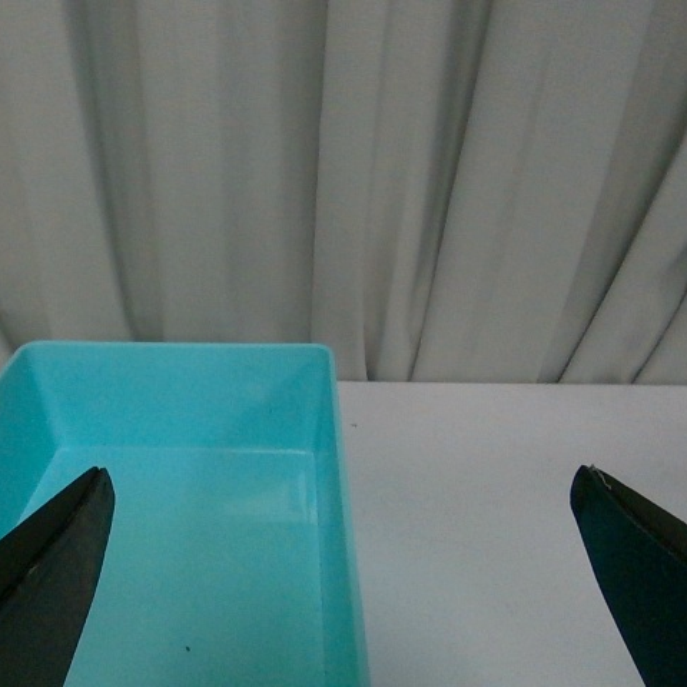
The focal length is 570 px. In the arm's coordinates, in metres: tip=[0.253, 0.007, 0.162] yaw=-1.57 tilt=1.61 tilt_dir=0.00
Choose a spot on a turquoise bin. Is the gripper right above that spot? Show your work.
Turquoise bin: at (228, 583)
Going straight down, the gripper lands: below the image
Offset right in the image ≈ -0.039 m
Offset up in the image ≈ 0.183 m
Image right, in the arm's axes = (cos(yaw), sin(yaw)) = (cos(-1.57), sin(-1.57)) = (0.001, -1.000)
Image up, in the arm's axes = (-sin(yaw), cos(yaw)) = (1.000, 0.001)
Move = offset right · image right + offset up · image up = -0.039 · (0.001, -1.000) + 0.183 · (1.000, 0.001) = (0.183, 0.039) m
New position = tip + move = (0.253, 0.007) + (0.183, 0.039) = (0.436, 0.046) m
Distance to move = √(0.183² + 0.039²) = 0.187 m
Lined up (within 0.02 m)? 0.187 ≥ 0.02, so no
